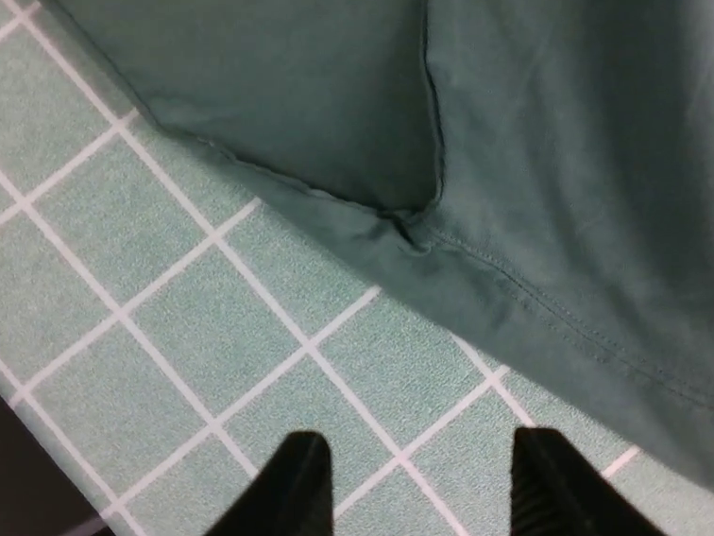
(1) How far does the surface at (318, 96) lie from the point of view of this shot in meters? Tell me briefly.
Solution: Its depth is about 0.281 m.
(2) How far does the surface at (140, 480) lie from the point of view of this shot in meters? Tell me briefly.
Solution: Its depth is about 0.280 m.
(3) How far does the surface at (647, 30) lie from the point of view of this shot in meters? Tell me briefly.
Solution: Its depth is about 0.276 m.
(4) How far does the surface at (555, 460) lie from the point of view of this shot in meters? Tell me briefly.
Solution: Its depth is about 0.102 m.
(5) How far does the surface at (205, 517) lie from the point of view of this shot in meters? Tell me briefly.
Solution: Its depth is about 0.279 m.
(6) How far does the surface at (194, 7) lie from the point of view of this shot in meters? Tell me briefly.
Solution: Its depth is about 0.283 m.
